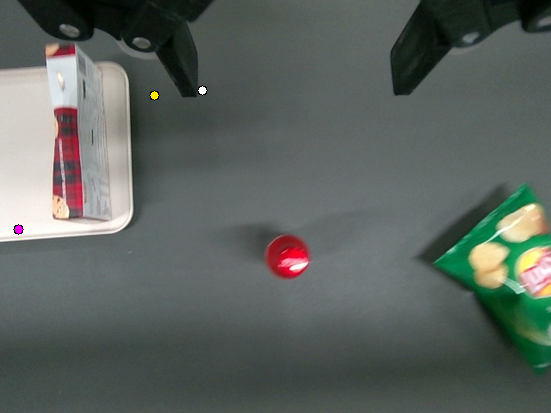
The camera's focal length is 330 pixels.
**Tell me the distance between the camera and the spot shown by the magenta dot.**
19.5 inches

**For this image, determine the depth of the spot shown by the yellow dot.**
20.2 inches

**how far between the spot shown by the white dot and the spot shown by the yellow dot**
3.0 inches

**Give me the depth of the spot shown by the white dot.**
20.2 inches

